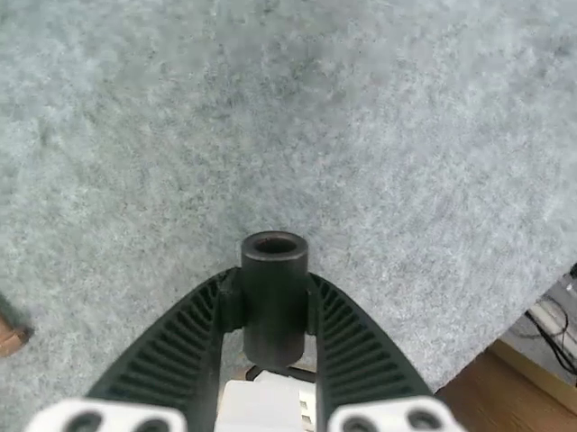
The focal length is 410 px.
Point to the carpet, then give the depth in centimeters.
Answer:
(379, 135), 24.2 centimeters

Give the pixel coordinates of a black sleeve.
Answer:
[275, 288]

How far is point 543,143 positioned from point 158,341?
9.66 inches

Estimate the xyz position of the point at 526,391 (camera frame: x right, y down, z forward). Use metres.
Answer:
(0.207, 0.158, 0.369)

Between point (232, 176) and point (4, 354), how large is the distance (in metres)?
0.163

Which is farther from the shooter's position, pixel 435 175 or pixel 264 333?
pixel 435 175

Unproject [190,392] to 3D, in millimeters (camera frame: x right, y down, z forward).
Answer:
(-22, 36, 83)

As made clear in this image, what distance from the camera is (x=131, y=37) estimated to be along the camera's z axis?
0.232 m

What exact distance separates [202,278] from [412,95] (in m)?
0.166

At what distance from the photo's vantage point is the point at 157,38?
9.17 inches

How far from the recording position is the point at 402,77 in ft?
0.788

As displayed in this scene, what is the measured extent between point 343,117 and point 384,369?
178 millimetres

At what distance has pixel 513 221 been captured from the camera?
248 millimetres

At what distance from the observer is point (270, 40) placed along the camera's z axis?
236mm

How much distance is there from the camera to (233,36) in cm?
23.5

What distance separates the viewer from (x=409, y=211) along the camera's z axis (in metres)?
0.245

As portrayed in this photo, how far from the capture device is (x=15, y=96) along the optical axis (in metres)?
0.233

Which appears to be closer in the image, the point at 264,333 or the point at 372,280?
the point at 264,333
